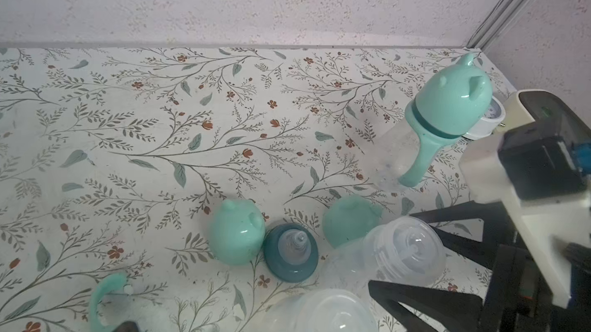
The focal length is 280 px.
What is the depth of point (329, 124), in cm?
45.7
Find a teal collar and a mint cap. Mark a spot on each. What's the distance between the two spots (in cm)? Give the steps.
Teal collar: at (291, 251), depth ≈ 30.7 cm
Mint cap: at (235, 232), depth ≈ 28.7 cm
Offset in the image plane ≈ 6.4 cm
Depth offset = 30.7 − 28.7 = 2.0 cm
Straight-line distance = √(offset in the image plane² + depth offset²) = √(6.4² + 2.0²) = 6.7 cm
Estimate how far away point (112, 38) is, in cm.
47.6
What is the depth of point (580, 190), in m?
0.126
